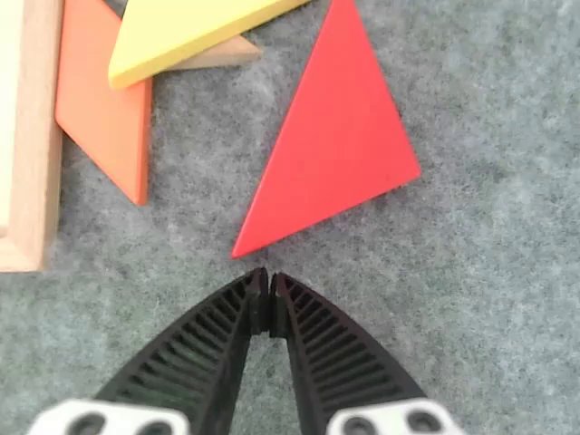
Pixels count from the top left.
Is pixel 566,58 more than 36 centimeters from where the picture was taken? No
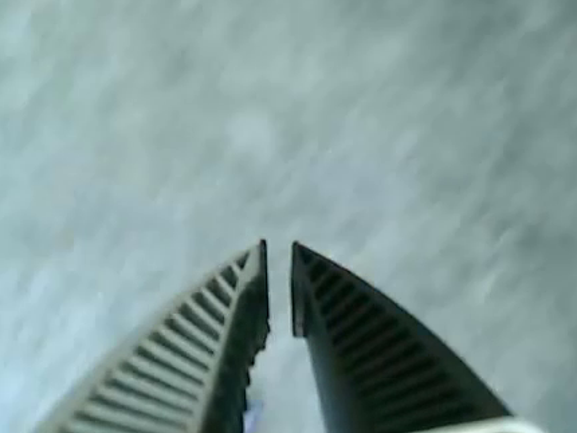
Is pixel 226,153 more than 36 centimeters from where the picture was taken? No
